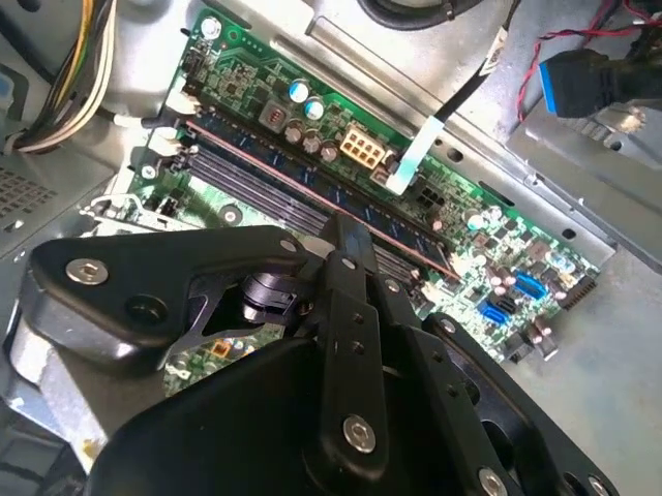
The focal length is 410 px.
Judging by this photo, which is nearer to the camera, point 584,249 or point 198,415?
point 198,415

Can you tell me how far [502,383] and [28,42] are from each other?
228mm

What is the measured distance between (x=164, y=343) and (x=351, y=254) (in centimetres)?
7.2

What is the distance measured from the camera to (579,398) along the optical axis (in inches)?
8.44

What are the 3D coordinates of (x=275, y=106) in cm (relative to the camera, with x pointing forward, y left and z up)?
(17.8, 2.4, 6.1)

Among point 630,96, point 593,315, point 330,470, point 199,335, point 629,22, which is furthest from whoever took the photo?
point 593,315

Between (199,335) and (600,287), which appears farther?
(600,287)

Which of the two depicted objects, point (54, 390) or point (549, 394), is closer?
point (54, 390)

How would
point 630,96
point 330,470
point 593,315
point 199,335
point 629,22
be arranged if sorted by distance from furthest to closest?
point 593,315, point 629,22, point 630,96, point 199,335, point 330,470

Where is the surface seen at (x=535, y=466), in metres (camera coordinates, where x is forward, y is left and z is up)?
(0.082, -0.041, -0.044)

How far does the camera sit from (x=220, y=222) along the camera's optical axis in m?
0.21

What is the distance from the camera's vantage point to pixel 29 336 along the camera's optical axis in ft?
0.22

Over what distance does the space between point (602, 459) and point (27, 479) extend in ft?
0.93

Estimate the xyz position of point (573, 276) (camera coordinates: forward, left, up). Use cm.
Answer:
(23.2, -13.9, -1.7)

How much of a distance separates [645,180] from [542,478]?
0.317ft

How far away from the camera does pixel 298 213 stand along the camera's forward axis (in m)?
0.20

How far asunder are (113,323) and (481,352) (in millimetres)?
89

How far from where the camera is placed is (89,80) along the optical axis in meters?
0.18

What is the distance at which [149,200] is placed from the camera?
200 mm

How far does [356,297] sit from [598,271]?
0.19 metres

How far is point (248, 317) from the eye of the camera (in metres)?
0.11

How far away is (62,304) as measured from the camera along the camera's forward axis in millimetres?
63

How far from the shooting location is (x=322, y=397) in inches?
2.60
